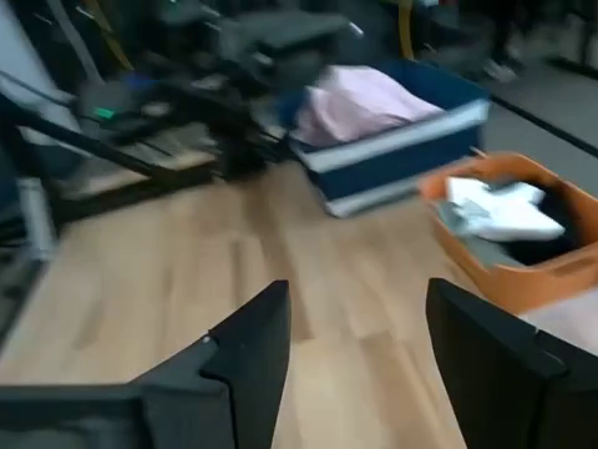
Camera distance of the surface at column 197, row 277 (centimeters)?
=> 58.5 cm
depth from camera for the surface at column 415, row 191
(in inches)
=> 24.3 in
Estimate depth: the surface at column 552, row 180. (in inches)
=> 17.6 in
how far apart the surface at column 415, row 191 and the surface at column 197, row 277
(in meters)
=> 0.351 m
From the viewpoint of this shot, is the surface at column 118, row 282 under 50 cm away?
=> nope
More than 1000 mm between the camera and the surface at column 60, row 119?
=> nope
